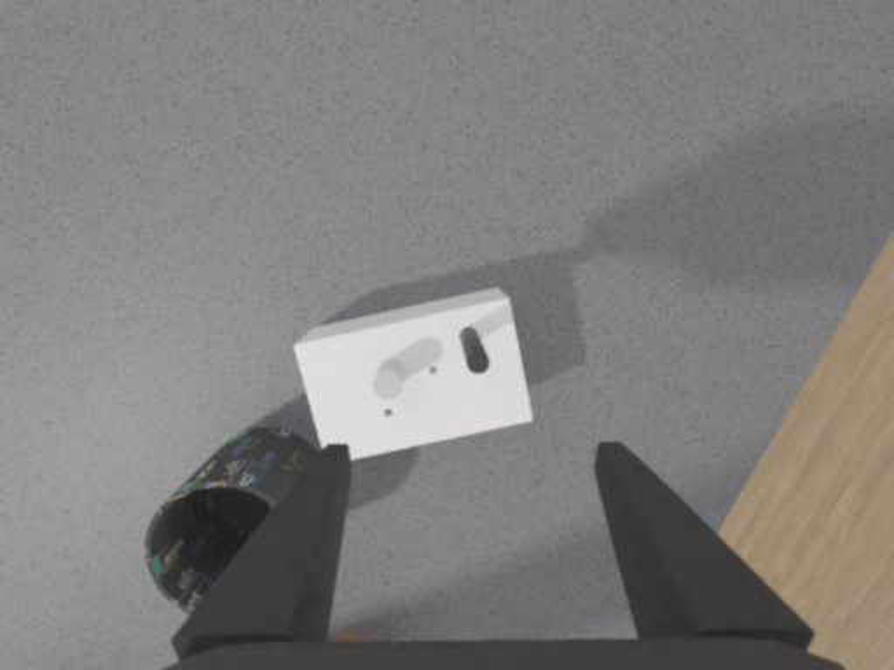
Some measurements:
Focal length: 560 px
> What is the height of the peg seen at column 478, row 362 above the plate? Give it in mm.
54 mm
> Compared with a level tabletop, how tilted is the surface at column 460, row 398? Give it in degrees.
0°
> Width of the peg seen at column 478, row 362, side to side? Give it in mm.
9 mm
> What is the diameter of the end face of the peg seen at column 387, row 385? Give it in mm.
13 mm
